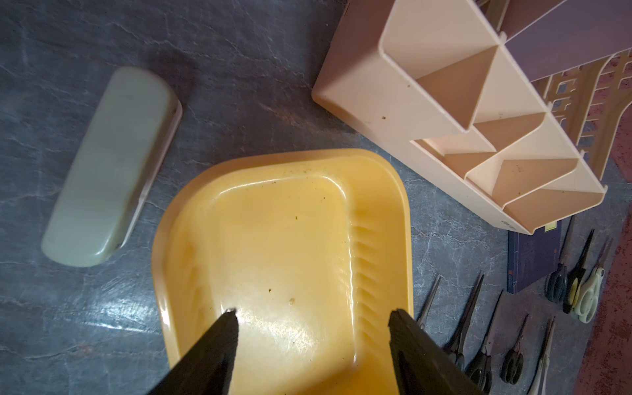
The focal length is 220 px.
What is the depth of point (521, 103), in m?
0.181
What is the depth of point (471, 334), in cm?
33.5
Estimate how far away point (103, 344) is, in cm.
15.2
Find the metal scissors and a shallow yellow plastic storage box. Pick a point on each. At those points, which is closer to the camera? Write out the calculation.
Metal scissors: at (479, 368), depth: about 33.7 cm
Shallow yellow plastic storage box: at (281, 240), depth: about 19.7 cm
Compare the depths: 19.7 < 33.7
Answer: shallow yellow plastic storage box
